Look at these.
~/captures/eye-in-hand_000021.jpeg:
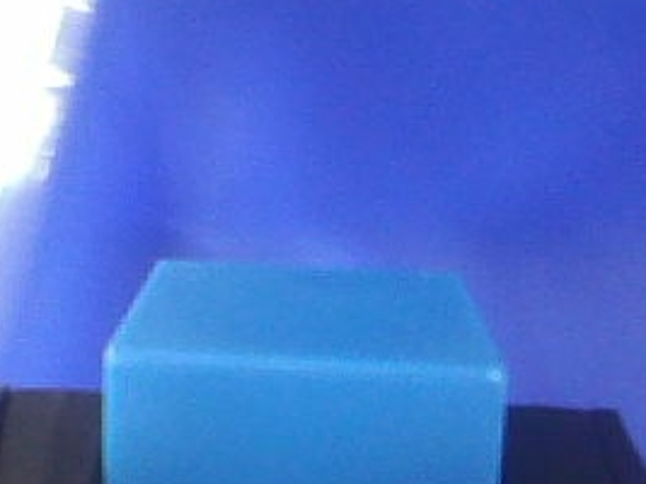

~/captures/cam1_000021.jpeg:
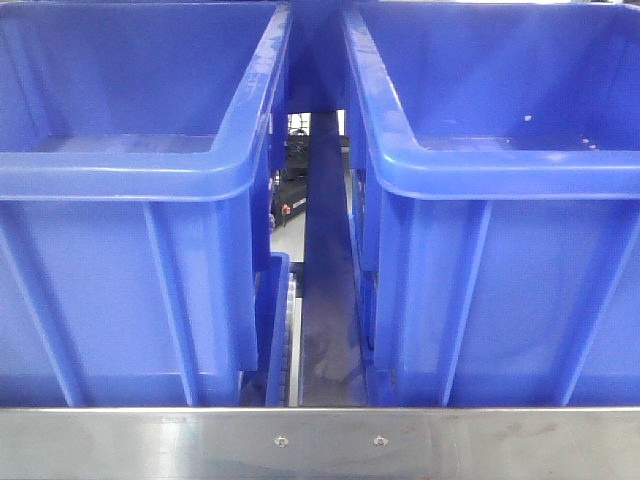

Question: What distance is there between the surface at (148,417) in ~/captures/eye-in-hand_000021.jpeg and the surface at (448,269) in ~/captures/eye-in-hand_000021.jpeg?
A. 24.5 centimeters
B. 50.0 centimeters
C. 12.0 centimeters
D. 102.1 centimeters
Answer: B.

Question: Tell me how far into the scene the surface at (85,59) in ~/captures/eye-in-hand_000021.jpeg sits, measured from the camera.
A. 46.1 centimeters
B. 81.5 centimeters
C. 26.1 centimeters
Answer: A.

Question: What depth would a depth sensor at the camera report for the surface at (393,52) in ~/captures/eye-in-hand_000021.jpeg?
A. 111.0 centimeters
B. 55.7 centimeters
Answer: B.

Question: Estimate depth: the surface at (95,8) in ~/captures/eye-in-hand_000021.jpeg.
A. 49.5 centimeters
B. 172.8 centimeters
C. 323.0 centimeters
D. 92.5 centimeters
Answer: A.

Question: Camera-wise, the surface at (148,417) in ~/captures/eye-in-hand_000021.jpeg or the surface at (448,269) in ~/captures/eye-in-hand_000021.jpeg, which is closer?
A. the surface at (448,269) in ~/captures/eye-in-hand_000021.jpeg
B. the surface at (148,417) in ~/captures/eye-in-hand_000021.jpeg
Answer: B.

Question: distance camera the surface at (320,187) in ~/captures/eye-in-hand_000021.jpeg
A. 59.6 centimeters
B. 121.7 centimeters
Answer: A.

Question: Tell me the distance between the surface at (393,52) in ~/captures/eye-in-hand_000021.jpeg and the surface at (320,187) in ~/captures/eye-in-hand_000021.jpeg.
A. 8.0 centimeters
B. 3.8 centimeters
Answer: A.

